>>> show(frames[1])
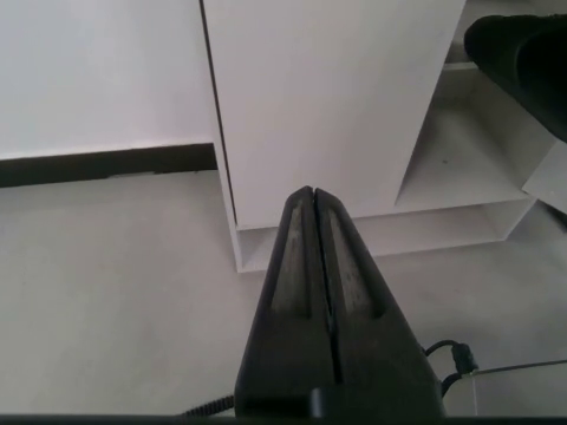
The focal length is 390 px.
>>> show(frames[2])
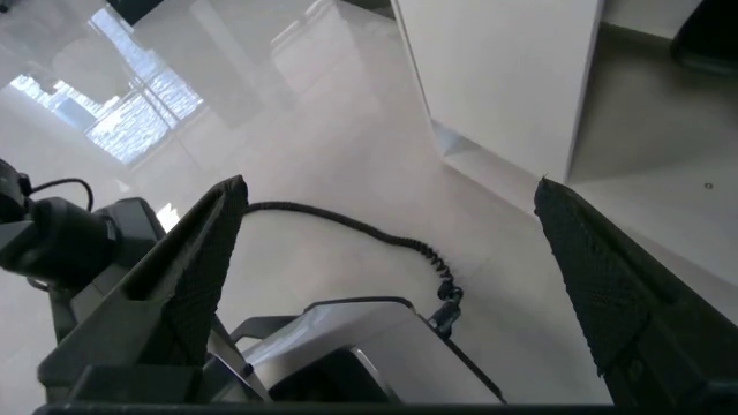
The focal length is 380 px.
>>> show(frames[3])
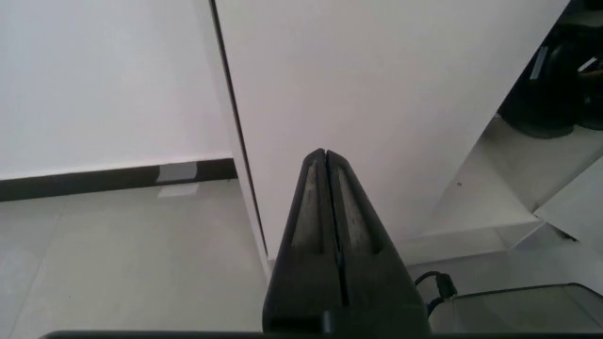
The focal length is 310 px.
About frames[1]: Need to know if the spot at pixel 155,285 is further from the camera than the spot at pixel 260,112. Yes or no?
yes
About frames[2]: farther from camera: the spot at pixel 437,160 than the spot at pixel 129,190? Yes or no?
no
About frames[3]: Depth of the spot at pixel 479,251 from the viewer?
48.9 cm
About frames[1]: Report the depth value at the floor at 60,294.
49.0 cm
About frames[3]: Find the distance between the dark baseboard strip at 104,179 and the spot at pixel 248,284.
31.6 cm
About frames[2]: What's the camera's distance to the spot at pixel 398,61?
78.8 cm
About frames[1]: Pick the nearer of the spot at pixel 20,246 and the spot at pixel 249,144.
the spot at pixel 249,144
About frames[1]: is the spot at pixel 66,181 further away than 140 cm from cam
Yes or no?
no
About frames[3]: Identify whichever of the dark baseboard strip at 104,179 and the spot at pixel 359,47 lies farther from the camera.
the dark baseboard strip at 104,179
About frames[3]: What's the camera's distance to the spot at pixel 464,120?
23.8 cm
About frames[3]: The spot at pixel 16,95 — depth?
39.9 cm
